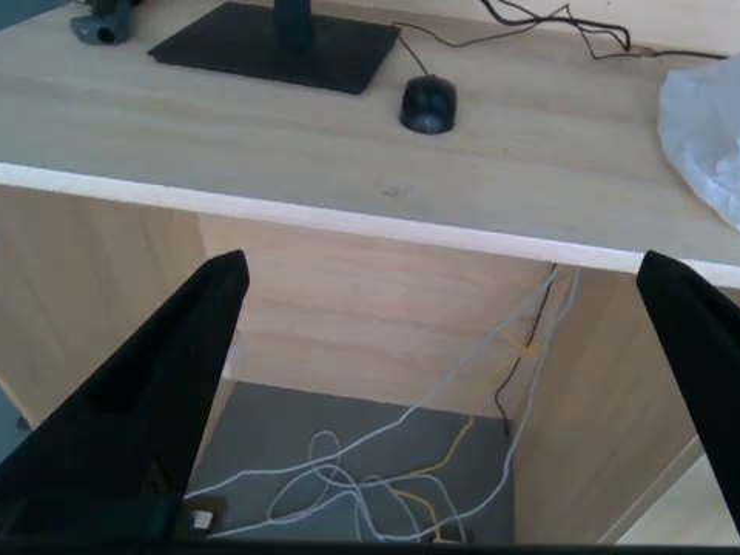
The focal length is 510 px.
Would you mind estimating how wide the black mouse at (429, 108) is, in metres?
about 0.046 metres

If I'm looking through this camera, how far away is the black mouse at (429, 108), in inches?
about 17.1 inches

